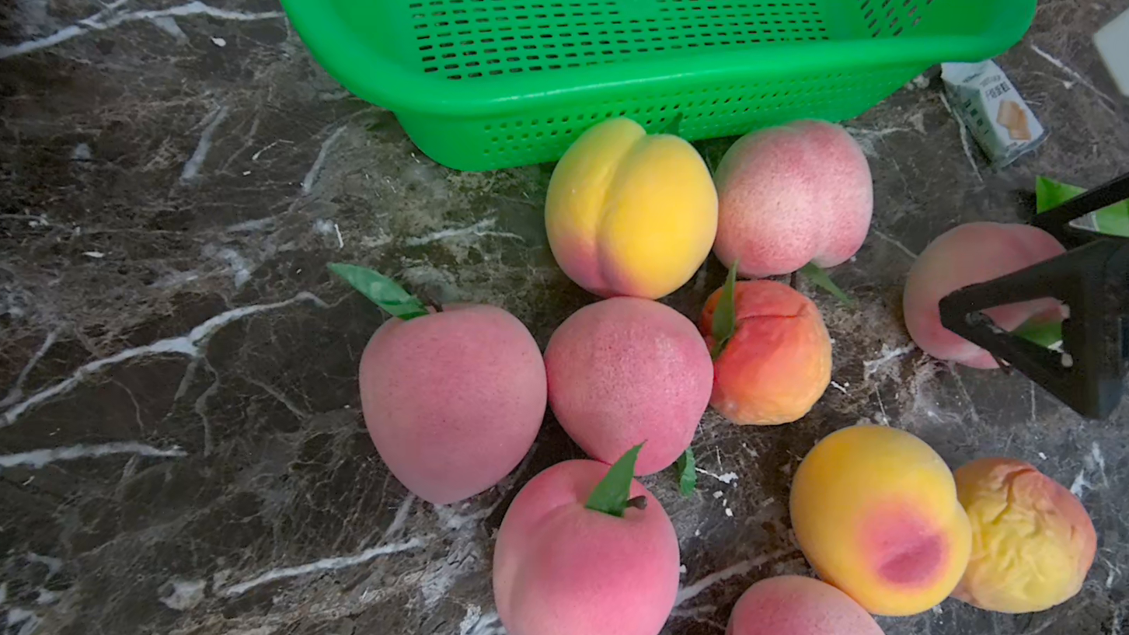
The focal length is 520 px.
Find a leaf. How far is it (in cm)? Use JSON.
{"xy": [612, 493], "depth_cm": 20.5}
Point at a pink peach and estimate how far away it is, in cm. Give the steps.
Pixel: (628, 360)
Opposite edges: (596, 459), (654, 301)
Size in the image = sqrt((654 - 596)^2 + (459 - 301)^2) = 168 px
Real size: about 6.9 cm
Distance = focal length * real size / size in the image = 520 * 6.9 / 168 = 21.4 cm
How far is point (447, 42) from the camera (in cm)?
30.0
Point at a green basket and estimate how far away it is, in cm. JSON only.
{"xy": [509, 22], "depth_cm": 31.0}
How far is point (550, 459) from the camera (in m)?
0.269
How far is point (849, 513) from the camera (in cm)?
23.0
